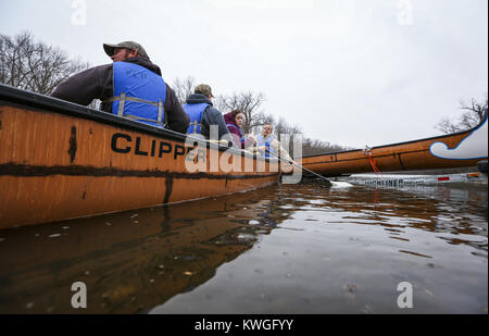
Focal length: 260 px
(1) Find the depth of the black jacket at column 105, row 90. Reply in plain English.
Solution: The black jacket at column 105, row 90 has a depth from the camera of 1.38 m.
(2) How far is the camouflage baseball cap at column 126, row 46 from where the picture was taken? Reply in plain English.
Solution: The photo places the camouflage baseball cap at column 126, row 46 at a depth of 1.54 m.
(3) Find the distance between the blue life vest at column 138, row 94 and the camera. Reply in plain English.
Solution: The depth of the blue life vest at column 138, row 94 is 1.43 m.
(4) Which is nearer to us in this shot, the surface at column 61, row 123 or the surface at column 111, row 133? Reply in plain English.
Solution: Of the surface at column 111, row 133 and the surface at column 61, row 123, the one nearer the lens is the surface at column 61, row 123.
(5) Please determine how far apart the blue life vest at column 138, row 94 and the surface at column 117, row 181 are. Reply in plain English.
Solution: The straight-line distance between the blue life vest at column 138, row 94 and the surface at column 117, row 181 is 0.52 m.
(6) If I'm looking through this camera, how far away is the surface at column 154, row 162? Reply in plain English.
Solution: The camera sees the surface at column 154, row 162 at a depth of 1.35 m.
